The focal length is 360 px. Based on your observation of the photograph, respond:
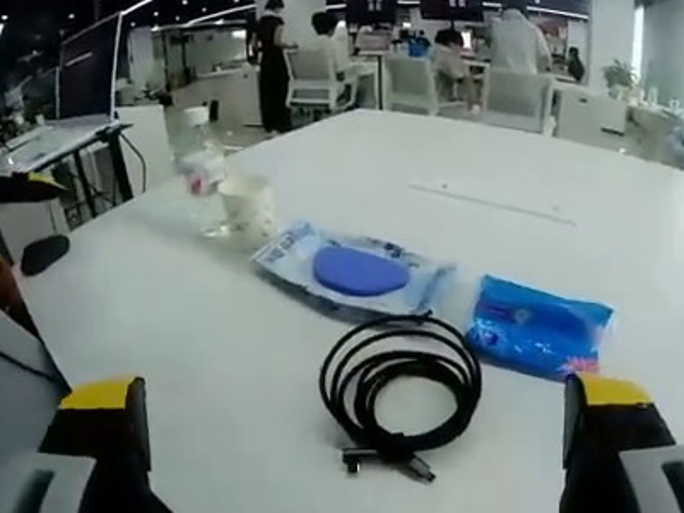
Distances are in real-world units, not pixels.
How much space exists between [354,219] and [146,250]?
30.7 cm

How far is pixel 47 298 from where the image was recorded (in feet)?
1.199

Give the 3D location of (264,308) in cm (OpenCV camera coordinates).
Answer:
(-7.9, 5.4, 36.1)

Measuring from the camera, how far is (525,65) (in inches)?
79.65

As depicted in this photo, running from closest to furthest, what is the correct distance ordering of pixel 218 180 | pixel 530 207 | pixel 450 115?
pixel 218 180 < pixel 530 207 < pixel 450 115

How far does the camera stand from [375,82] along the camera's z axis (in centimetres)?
347.4

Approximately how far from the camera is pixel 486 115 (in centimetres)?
209.4

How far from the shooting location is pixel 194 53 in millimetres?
4843

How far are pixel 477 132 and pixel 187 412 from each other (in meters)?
0.982

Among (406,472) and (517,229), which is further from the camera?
(517,229)

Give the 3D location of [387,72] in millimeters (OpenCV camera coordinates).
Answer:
(343, -1406, 2501)

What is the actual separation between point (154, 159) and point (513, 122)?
2272 millimetres

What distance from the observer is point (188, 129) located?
421 mm

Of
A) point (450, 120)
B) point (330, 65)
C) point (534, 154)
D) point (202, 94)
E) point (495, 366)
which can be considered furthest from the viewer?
point (202, 94)

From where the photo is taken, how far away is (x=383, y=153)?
77.8cm

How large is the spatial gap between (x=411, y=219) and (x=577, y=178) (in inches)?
16.95

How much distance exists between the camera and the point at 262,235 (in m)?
0.449

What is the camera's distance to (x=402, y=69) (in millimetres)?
2383

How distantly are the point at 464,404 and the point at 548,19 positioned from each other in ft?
19.491

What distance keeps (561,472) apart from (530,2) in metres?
6.012

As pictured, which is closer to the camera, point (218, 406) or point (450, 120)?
point (218, 406)

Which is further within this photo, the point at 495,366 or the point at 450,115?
the point at 450,115

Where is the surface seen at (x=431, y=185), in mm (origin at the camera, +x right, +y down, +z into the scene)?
(158, -124, 615)
